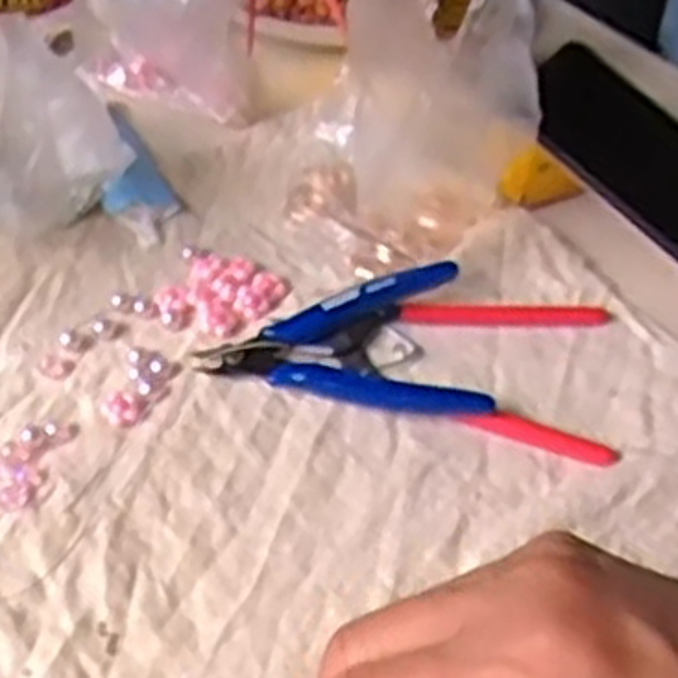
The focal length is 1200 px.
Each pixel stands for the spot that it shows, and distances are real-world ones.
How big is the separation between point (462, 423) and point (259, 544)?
102 millimetres

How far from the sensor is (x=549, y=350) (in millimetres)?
538

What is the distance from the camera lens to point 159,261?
55.4 centimetres

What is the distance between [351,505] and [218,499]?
0.169ft

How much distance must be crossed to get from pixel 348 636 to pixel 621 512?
0.210m

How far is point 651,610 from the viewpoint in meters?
0.281

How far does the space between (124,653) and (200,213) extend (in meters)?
0.233

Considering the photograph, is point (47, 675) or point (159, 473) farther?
point (159, 473)

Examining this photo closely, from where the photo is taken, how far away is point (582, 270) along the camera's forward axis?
571mm

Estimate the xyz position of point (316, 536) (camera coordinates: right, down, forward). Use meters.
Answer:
(-0.009, 0.074, 0.459)

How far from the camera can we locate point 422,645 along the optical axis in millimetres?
283

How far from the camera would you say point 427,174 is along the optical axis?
23.39 inches

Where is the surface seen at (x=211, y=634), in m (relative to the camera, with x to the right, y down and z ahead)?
(-0.045, 0.104, 0.429)

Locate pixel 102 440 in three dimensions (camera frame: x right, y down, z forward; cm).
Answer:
(-9.5, 4.1, 48.2)

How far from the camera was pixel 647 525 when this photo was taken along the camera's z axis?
18.76 inches

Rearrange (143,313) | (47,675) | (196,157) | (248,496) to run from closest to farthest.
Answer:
(47,675) < (248,496) < (143,313) < (196,157)

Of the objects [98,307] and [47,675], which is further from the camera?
[98,307]

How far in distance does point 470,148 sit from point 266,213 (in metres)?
0.110

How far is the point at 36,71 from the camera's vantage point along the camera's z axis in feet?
1.688

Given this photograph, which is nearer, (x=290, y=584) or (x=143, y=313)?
(x=290, y=584)

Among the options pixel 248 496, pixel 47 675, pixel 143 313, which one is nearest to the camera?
pixel 47 675

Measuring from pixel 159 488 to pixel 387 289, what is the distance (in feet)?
0.444

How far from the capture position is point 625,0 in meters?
1.299
